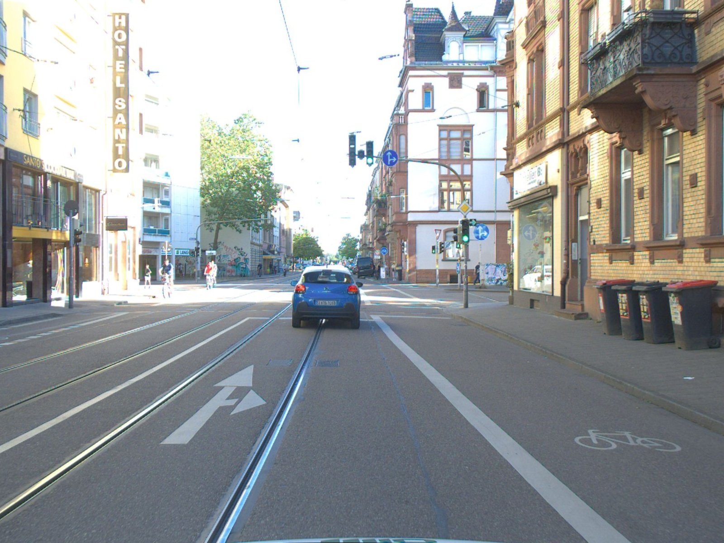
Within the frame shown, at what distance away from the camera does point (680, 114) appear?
43.0 ft

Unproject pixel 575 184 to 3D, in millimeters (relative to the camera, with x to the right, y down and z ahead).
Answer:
(5807, -2251, 20066)

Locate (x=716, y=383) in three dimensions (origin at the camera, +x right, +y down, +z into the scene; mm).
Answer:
(4318, 1302, 9047)

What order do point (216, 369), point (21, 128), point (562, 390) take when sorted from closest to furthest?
point (562, 390)
point (216, 369)
point (21, 128)

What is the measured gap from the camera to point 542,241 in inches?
987

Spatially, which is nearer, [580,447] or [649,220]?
[580,447]

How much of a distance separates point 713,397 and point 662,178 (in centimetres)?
758

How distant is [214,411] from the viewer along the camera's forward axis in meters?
7.59

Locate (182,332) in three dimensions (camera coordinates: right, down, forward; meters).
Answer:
(-4.17, 1.36, 16.89)

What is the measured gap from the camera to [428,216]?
197 ft

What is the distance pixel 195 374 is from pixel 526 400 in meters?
4.59

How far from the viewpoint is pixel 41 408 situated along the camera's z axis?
7785 mm

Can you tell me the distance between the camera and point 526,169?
2391 cm

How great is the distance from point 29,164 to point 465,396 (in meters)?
22.7

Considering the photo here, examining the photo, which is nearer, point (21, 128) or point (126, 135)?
point (21, 128)

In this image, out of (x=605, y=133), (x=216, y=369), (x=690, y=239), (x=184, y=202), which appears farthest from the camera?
(x=184, y=202)

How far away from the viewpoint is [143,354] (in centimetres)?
1241

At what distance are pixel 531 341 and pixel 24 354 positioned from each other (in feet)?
31.1

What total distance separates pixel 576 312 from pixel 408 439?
42.3 feet

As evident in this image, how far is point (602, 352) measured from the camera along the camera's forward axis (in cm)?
1227

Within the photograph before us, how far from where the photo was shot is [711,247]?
12691 mm

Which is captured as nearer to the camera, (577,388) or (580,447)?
(580,447)

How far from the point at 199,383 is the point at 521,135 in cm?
1783
